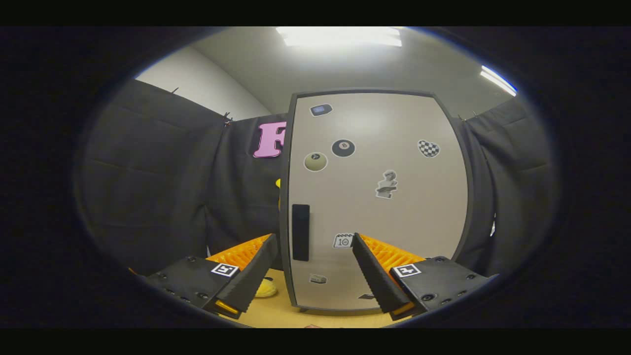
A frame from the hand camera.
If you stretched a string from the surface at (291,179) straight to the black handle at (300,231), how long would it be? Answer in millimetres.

111

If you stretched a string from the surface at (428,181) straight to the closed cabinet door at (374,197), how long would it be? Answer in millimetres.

107

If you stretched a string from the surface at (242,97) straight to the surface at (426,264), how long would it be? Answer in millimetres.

2643

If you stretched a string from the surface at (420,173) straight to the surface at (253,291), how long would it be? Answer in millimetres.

301

